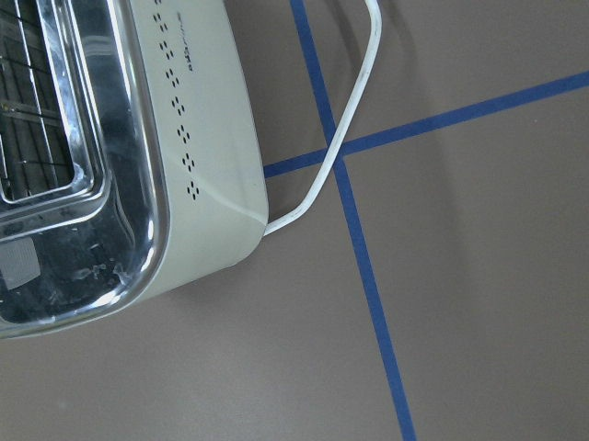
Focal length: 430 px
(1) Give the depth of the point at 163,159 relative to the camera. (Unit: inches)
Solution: Approximately 6.9 in.
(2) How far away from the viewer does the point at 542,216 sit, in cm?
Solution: Close to 29.9 cm.
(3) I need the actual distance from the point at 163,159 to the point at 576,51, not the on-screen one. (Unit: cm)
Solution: 28.5 cm
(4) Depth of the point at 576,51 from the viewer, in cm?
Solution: About 28.9 cm.
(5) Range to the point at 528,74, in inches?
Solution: Approximately 11.7 in.
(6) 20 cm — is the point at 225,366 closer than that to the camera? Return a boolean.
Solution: False
